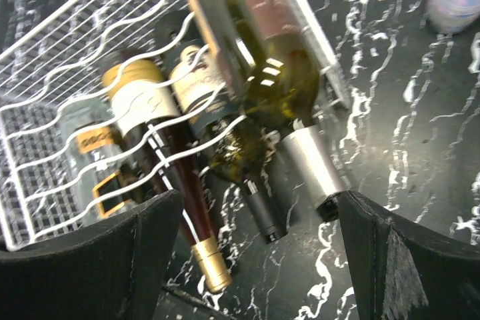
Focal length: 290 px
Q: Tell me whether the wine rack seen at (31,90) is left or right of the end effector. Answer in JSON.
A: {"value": "left"}
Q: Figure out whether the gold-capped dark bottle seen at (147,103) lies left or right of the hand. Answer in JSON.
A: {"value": "left"}
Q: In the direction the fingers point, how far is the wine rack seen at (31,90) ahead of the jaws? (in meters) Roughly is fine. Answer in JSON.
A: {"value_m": 0.24}
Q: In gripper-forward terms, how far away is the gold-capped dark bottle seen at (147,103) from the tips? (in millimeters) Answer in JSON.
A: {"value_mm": 199}
